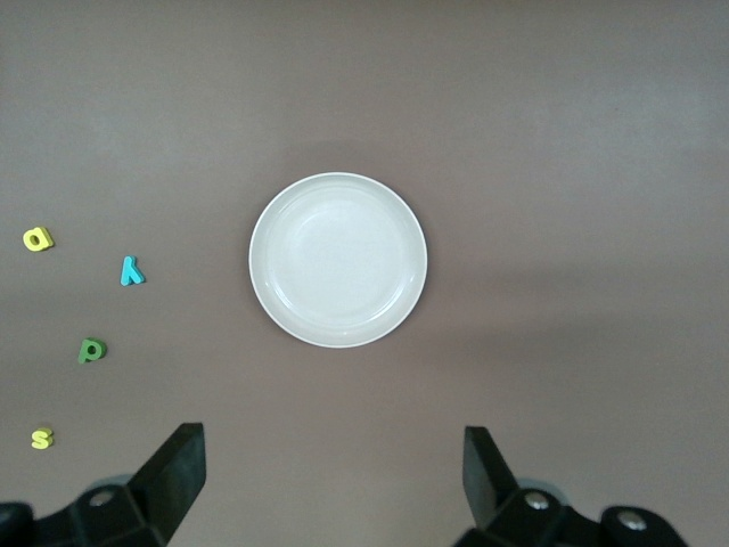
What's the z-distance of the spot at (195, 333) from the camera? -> 20.9 in.
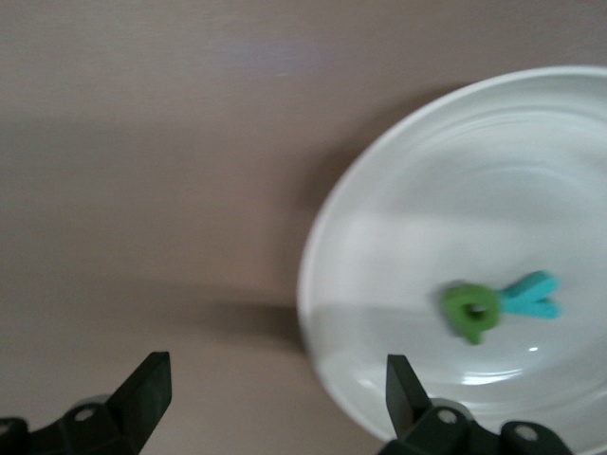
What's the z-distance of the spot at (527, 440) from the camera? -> 3.6 in.
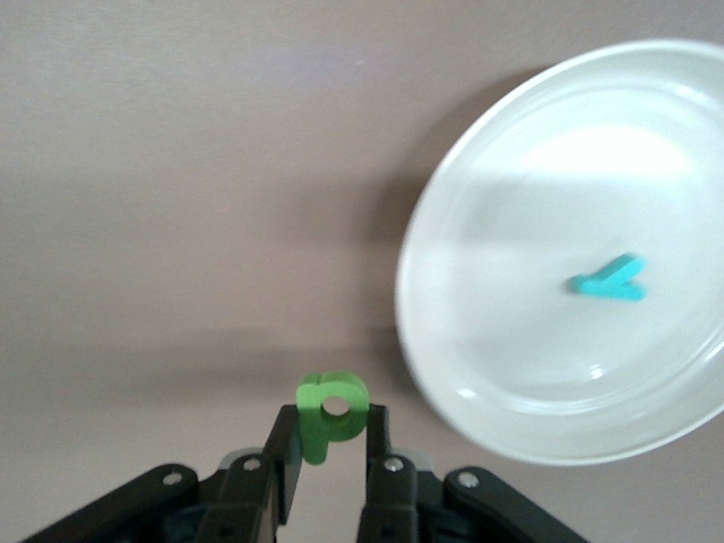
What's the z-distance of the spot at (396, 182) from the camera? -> 7.9 in.
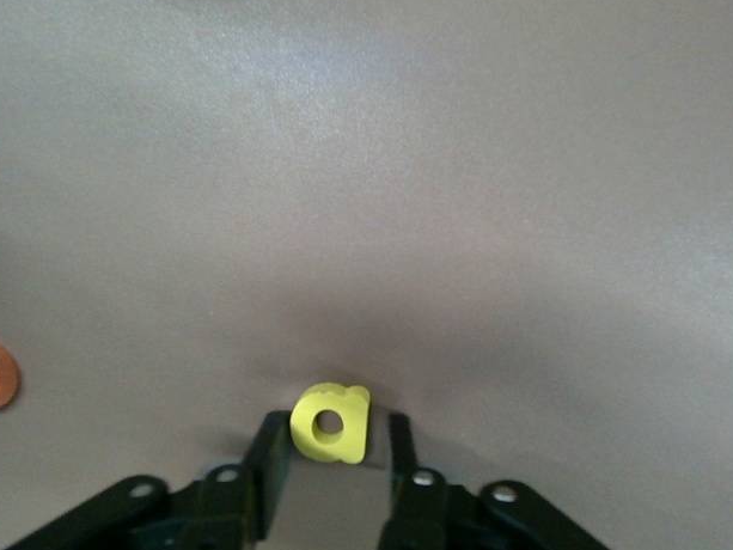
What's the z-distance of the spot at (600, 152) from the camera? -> 5.6 in.
